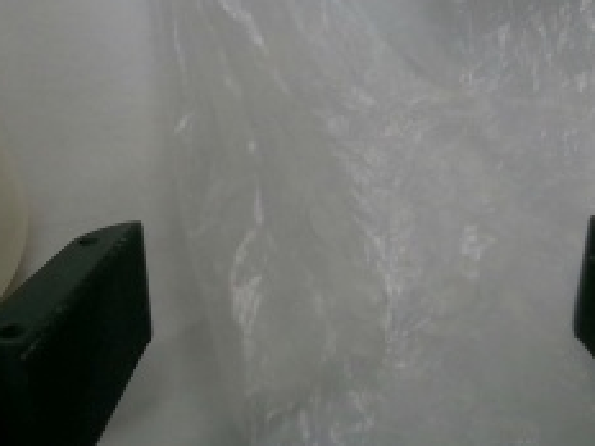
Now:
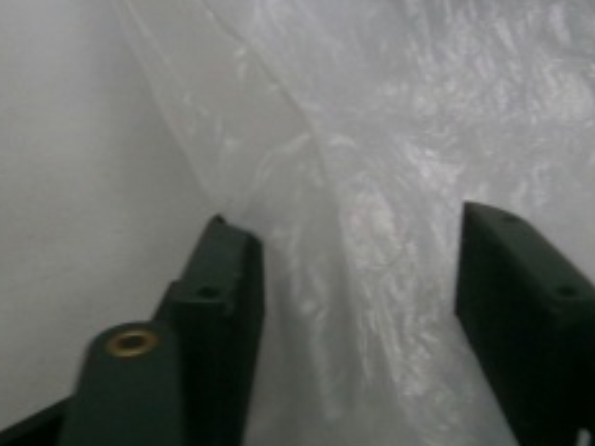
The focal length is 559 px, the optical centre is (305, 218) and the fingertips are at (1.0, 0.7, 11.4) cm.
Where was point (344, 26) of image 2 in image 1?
[398, 30]
